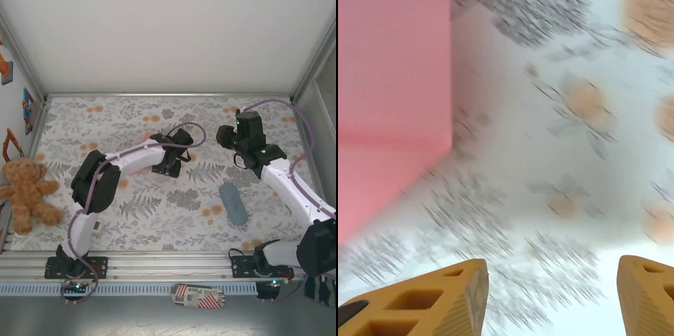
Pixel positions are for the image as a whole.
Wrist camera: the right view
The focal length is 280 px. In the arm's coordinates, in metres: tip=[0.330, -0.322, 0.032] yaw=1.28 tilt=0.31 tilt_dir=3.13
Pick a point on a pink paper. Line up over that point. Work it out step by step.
Pink paper: at (381, 104)
Going straight down, the gripper lands at: (557, 242)
Error right in the picture ≈ -0.070 m
Error up in the picture ≈ 0.058 m
Picture right, in the arm's axes = (cos(yaw), sin(yaw)) = (cos(1.28), sin(1.28)) = (0.287, 0.958)
Picture up, in the arm's axes = (-sin(yaw), cos(yaw)) = (-0.958, 0.287)
Move = error right × picture right + error up × picture up = -0.070 × (0.287, 0.958) + 0.058 × (-0.958, 0.287) = (-0.076, -0.050) m
Goal = tip + move = (0.330, -0.322) + (-0.076, -0.050) = (0.254, -0.372) m
Length of the move = √((-0.076)² + (-0.050)²) = 0.091 m
Lined up before moving (within 0.02 m)? 0.091 ≥ 0.02, so no
